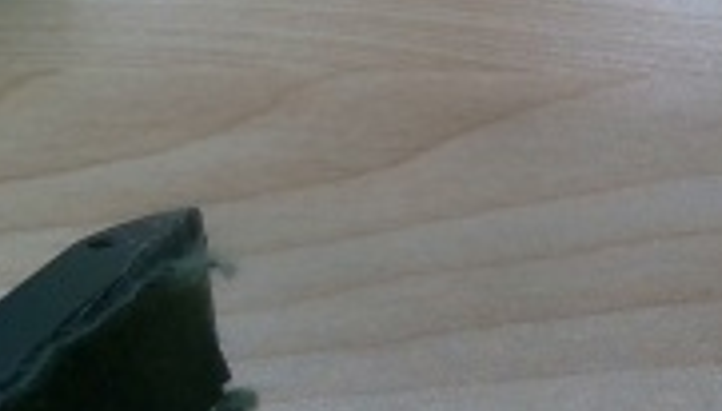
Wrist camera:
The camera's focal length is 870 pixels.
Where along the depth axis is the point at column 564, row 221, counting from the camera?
130 millimetres
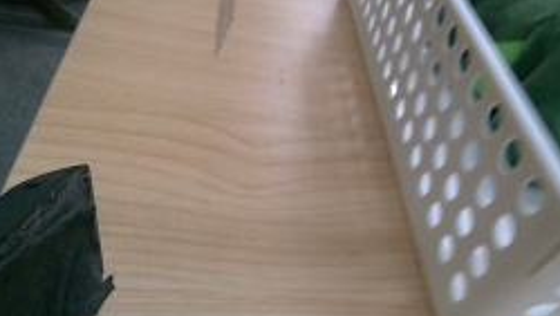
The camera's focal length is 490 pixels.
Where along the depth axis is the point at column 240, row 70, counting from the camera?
253 millimetres
